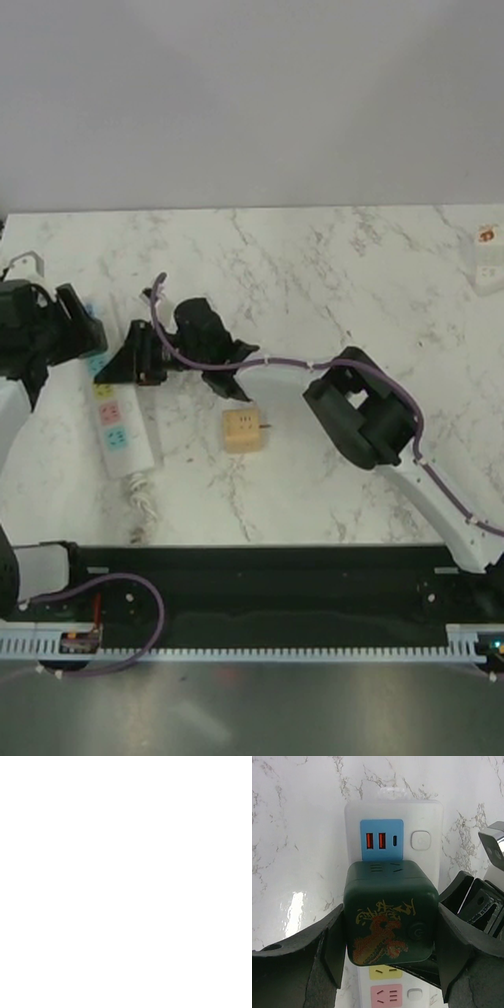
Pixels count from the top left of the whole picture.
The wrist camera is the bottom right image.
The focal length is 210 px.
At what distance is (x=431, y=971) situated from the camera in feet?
0.636

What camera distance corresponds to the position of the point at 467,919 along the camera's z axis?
0.169 m

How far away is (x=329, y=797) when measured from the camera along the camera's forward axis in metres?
0.274

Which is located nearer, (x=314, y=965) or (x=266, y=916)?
(x=314, y=965)

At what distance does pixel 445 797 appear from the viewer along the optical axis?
316 millimetres

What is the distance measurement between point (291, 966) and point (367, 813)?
0.115 meters

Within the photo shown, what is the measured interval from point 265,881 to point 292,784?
12.4 cm

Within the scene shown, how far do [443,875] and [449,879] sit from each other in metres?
0.012

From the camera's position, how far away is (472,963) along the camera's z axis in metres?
0.073

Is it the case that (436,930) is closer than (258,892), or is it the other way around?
(436,930)

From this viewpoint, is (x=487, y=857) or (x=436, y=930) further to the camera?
(x=487, y=857)

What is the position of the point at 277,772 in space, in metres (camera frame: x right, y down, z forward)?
(-0.122, -0.135, 0.260)

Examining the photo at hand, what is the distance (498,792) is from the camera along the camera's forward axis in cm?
34.2

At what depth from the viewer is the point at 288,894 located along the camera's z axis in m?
0.261

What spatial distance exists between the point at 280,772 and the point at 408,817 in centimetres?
19.8

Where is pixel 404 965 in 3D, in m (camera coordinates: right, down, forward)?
(0.026, 0.080, 0.195)

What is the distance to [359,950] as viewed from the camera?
12.4cm

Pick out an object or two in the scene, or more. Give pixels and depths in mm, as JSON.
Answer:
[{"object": "dark green plug", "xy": [390, 914], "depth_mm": 117}]
